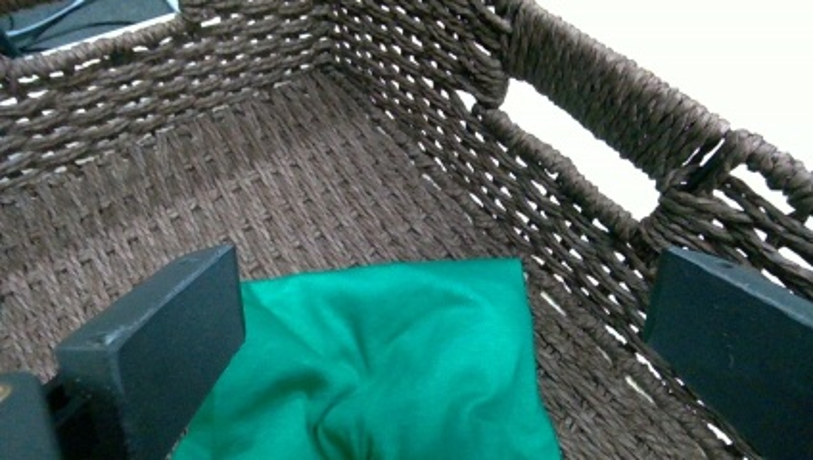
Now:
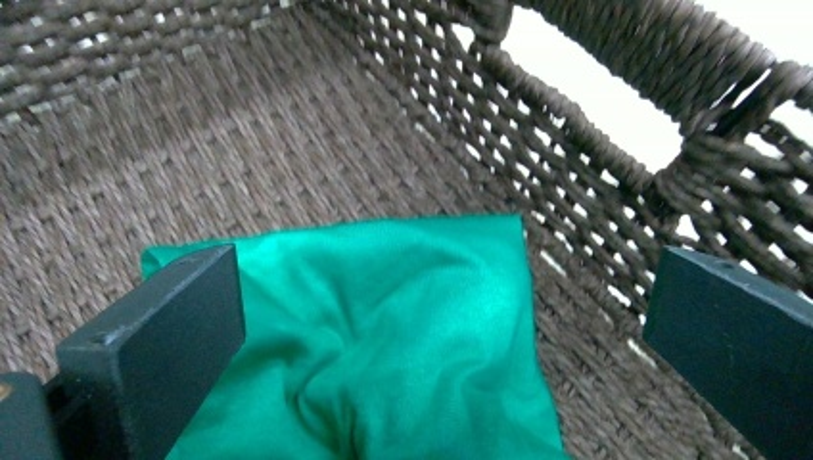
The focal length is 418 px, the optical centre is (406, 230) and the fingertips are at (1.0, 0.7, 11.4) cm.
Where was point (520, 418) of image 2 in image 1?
[524, 450]
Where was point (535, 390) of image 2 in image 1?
[538, 423]
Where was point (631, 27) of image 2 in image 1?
[609, 99]
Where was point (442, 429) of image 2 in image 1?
[452, 456]
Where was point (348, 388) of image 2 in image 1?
[364, 418]
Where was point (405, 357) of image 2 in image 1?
[416, 389]
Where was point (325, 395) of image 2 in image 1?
[342, 425]
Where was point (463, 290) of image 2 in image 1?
[468, 328]
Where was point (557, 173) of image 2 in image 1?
[553, 220]
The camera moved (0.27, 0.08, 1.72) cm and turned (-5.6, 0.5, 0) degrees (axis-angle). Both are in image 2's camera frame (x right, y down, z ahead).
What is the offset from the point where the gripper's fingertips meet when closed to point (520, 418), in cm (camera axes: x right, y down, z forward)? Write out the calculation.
Same point in image 1: (524, 450)
Lens distortion: small
Without the rotation = (524, 450) rotated by (5.6, -0.5, 0) degrees = (515, 400)
Shift in y = 400 - 418 = -18 px
Pixels from centre = 400 - 230 = 170 px
Depth = (focal length · move down - pixels from centre · move ahead) / shift = (418 · 0.08 - 170 · 1.72) / (-18) = (33.44 - 292.4) / (-18) = -258.96 / (-18) = 14.4 cm
Right of the camera = (x - centre x) · depth / focal length = (520 - 406) · 14.4 / 418 = 3.9 cm
Down from the camera = (y - centre y) · depth / focal length = (418 - 230) · 14.4 / 418 = 6.5 cm
From the fingertips = (right, down, depth) - fingertips = (3.9, 6.5, 14.4) - (1.0, 0.7, 11.4) = (2.9, 5.8, 3.0) cm
Between the fingers? no
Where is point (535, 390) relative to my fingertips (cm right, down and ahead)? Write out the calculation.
Same point in image 1: (538, 423)
Lens distortion: small
Without the rotation = (538, 423) rotated by (5.6, -0.5, 0) degrees = (529, 375)
Shift in y = 375 - 390 = -15 px
Pixels from centre = 375 - 230 = 145 px
Depth = (focal length · move down - pixels from centre · move ahead) / shift = (418 · 0.08 - 145 · 1.72) / (-15) = (33.44 - 249.4) / (-15) = -215.96 / (-15) = 14.4 cm
Right of the camera = (x - centre x) · depth / focal length = (535 - 406) · 14.4 / 418 = 4.4 cm
Down from the camera = (y - centre y) · depth / focal length = (390 - 230) · 14.4 / 418 = 5.5 cm
From the fingertips = (right, down, depth) - fingertips = (4.4, 5.5, 14.4) - (1.0, 0.7, 11.4) = (3.4, 4.8, 3.0) cm
Between the fingers? no
